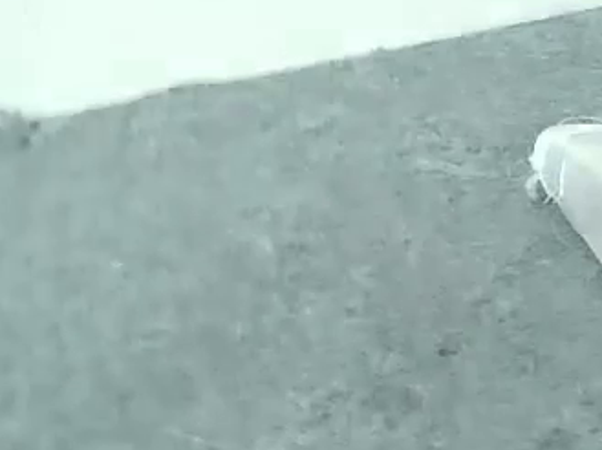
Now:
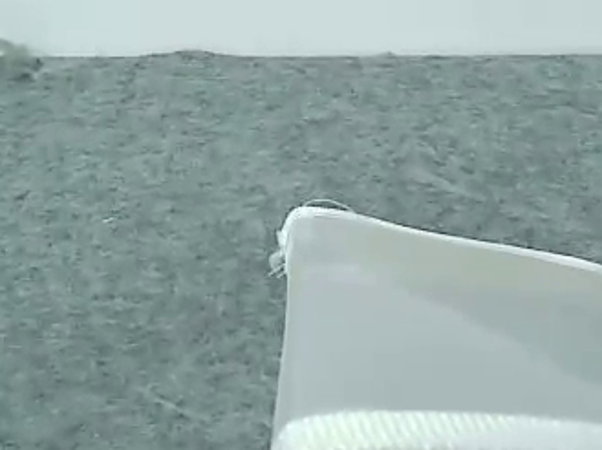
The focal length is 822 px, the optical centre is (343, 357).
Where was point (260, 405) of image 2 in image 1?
[291, 424]
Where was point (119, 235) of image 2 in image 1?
[130, 279]
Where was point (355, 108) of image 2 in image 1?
[352, 109]
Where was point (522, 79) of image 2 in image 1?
[520, 48]
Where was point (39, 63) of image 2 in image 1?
[36, 125]
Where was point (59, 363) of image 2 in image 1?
[83, 416]
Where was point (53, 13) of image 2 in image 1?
[44, 75]
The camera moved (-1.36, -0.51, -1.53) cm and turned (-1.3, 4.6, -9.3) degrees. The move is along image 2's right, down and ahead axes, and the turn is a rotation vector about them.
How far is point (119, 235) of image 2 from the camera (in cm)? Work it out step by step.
Match in image 1: (130, 279)
Lens distortion: small
Without the rotation = (130, 279) rotated by (1.3, -4.6, 9.3) degrees = (75, 218)
Shift in x = 75 - 119 = -44 px
Pixels from centre = 75 - 343 = -268 px
Depth = (focal length * move right - pixels from centre * move ahead) / shift = (822 * (-1.36) - (-268) * (-1.53)) / (-44) = (-1117.92 - 410.04) / (-44) = -1527.96 / (-44) = 34.7 cm
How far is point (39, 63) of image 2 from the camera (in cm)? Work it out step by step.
Match in image 1: (36, 125)
Lens distortion: small
Without the rotation = (36, 125) rotated by (1.3, -4.6, 9.3) degrees = (1, 43)
Shift in x = 1 - 39 = -38 px
Pixels from centre = 1 - 343 = -342 px
Depth = (focal length * move right - pixels from centre * move ahead) / shift = (822 * (-1.36) - (-342) * (-1.53)) / (-38) = (-1117.92 - 523.26) / (-38) = -1641.18 / (-38) = 43.2 cm
